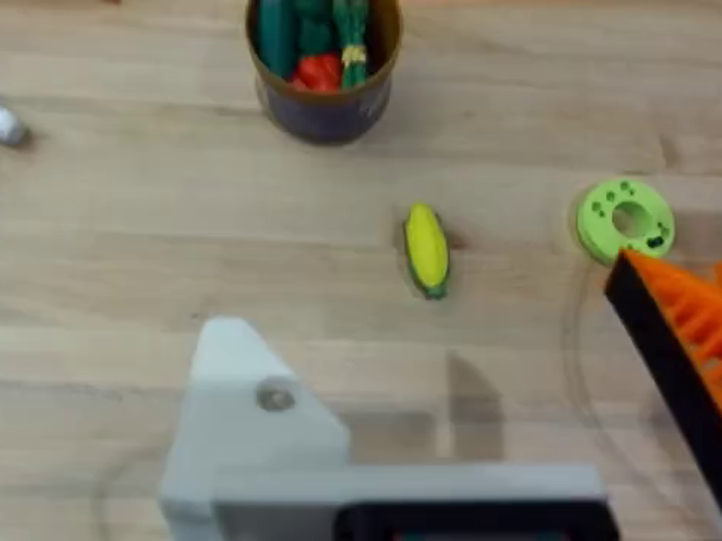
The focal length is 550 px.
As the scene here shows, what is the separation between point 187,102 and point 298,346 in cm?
31.4

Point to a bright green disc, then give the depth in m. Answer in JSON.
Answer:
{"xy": [624, 220], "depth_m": 0.584}

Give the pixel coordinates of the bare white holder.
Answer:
(250, 421)

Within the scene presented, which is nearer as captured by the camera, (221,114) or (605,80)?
(221,114)

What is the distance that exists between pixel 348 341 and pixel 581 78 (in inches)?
17.58

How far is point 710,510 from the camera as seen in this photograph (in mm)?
476

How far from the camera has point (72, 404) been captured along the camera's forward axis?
0.470m

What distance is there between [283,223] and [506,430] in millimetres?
295

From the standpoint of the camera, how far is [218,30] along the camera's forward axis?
0.671 meters

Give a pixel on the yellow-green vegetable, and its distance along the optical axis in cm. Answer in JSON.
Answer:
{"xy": [427, 248], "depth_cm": 50.5}

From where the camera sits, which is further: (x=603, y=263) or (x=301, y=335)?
(x=603, y=263)

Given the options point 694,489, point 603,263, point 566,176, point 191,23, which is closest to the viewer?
point 694,489

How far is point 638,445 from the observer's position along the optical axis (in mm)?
496

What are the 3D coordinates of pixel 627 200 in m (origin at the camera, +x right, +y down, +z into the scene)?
(0.272, -0.071, 0.566)

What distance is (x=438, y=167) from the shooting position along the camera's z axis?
0.610m

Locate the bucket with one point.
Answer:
[321, 62]

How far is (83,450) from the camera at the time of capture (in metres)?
0.456

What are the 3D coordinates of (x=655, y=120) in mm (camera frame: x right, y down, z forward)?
(350, -178, 662)

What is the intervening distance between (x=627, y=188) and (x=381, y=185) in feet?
0.835

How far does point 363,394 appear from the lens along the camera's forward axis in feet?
1.628

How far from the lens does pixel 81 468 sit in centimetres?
45.0
